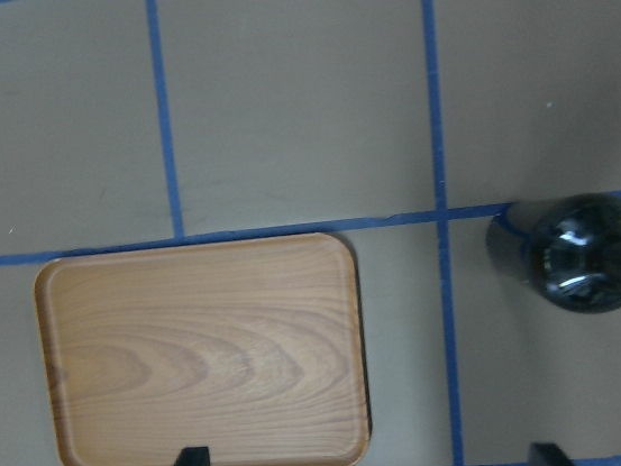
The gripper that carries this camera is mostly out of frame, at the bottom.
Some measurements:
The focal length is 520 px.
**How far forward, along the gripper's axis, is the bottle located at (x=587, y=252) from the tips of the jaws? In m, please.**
0.135 meters ahead.

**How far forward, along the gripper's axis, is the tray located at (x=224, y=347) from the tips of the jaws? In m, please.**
0.330 meters ahead.

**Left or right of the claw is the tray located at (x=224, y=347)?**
Left, no doubt.

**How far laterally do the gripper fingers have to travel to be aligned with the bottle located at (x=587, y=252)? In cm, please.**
Roughly 13.4 centimeters right for the bottle located at (x=587, y=252).

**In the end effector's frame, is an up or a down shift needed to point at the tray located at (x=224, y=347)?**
For pointing at the tray located at (x=224, y=347), the required vertical shift in the tool frame is down.

